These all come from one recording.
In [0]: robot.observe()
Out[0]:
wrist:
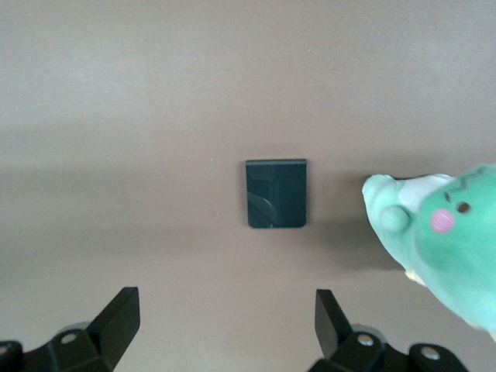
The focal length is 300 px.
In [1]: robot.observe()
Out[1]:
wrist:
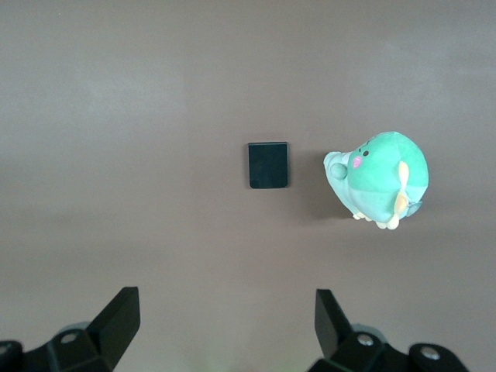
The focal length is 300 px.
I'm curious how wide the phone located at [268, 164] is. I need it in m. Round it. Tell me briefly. A grasp on the phone located at [268, 164] requires a jaw opening of about 0.07 meters.
